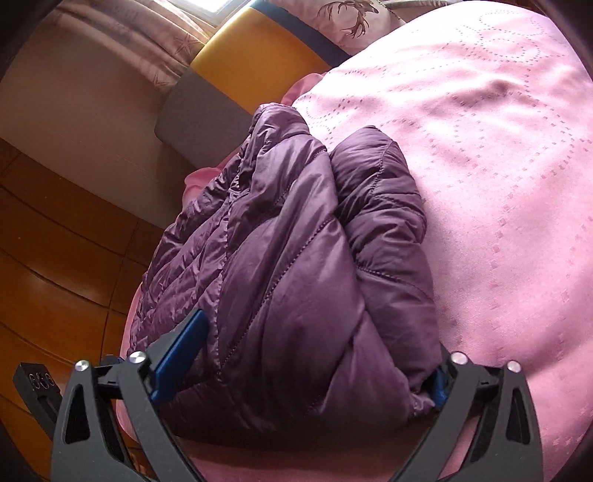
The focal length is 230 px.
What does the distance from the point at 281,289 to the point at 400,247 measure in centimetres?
5.0

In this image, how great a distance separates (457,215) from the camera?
0.10m

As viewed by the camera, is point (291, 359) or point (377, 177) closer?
point (291, 359)

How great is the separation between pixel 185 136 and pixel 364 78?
0.96 meters

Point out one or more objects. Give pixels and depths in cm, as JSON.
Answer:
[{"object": "jacket", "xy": [297, 278], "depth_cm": 8.7}]

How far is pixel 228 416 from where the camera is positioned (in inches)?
3.52

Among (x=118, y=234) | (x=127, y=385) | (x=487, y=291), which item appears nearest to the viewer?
(x=127, y=385)

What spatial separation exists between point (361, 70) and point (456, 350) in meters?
0.32

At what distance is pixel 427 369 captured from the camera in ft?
0.21

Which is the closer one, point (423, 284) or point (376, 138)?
point (423, 284)

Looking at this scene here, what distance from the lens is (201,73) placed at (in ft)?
2.32

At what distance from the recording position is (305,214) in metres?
0.10

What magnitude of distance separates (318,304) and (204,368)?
0.07 metres

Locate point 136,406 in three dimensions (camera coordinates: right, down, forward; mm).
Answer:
(-46, 45, 41)

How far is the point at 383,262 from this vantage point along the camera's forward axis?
8.5cm

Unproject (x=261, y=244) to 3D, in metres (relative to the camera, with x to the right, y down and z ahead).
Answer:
(-0.016, -0.002, 0.106)

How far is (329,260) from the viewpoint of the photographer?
8.7 centimetres

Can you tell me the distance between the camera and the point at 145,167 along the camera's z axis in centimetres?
119.5
